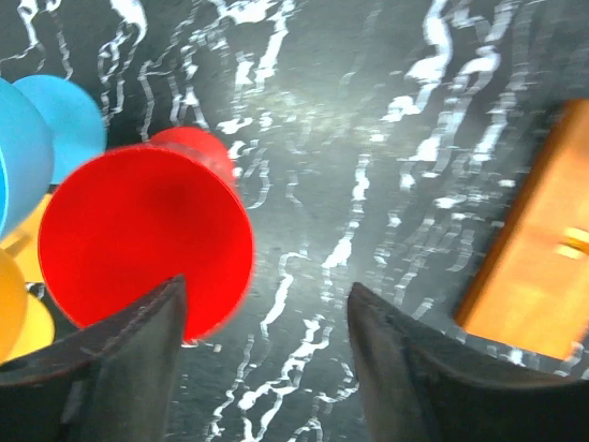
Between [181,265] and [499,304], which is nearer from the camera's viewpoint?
[181,265]

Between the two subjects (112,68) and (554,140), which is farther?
(554,140)

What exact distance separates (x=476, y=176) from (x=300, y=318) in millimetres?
190

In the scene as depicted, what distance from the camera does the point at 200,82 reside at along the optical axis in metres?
0.298

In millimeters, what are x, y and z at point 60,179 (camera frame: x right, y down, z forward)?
(-170, -30, 296)

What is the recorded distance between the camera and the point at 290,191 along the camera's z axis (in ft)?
1.090

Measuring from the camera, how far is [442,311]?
1.282 ft

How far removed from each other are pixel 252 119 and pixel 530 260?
0.261 meters

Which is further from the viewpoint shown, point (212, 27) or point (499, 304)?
point (499, 304)

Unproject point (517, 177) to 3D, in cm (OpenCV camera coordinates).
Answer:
(18.8, -3.6, 36.5)

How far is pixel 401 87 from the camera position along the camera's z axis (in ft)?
1.068

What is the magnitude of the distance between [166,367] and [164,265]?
0.342ft

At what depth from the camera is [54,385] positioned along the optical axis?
0.194 ft

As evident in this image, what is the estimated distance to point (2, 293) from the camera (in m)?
0.195

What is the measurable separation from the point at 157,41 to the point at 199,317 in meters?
0.196

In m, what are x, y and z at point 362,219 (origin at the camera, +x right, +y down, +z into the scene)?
(0.055, -0.001, 0.350)

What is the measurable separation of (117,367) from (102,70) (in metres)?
0.259

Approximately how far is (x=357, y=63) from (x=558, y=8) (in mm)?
159

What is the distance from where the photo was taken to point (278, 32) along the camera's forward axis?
299 mm

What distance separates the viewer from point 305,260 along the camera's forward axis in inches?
13.82

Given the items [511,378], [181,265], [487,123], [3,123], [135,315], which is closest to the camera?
[511,378]

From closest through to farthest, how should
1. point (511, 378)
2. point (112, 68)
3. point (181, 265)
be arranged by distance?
point (511, 378) → point (181, 265) → point (112, 68)

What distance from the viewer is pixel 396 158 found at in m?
0.340
